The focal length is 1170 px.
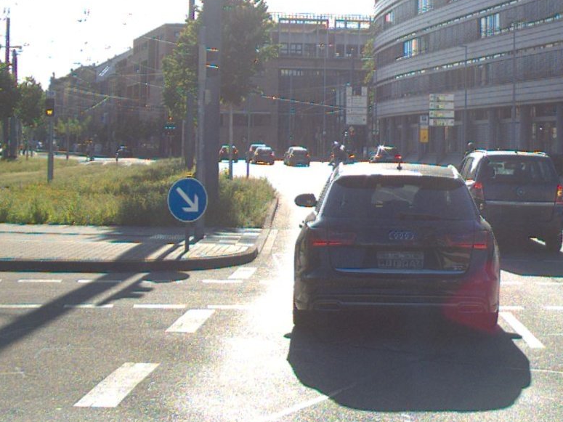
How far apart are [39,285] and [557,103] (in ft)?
192

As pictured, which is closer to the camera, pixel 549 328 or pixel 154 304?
pixel 549 328

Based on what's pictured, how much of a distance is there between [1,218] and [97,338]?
1491cm

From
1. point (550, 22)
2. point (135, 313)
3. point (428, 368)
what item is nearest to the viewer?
point (428, 368)

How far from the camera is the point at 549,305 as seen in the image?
1282cm

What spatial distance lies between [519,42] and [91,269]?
2498 inches

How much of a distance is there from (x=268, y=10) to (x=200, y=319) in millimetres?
24759

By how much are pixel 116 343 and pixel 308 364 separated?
1.78 meters

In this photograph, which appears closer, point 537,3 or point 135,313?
point 135,313

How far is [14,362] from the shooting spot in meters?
8.78

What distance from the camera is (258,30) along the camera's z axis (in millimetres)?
34926

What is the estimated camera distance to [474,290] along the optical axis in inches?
370

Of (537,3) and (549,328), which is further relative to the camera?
(537,3)

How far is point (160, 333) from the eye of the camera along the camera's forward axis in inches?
408

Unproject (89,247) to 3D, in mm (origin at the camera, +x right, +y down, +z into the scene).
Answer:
(-3094, 547, 19925)

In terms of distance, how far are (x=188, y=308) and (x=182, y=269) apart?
4286 millimetres

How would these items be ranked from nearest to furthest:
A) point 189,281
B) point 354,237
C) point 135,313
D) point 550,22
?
point 354,237
point 135,313
point 189,281
point 550,22

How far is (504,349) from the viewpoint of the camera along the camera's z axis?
957cm

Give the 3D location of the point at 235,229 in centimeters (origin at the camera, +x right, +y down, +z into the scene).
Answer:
(-89, 35, 2373)

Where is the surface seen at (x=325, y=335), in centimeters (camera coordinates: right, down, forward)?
(38, 103, 1030)

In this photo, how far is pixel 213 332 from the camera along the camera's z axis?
34.6 feet

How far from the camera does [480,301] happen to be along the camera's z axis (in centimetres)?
939

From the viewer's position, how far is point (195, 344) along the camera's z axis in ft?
32.0
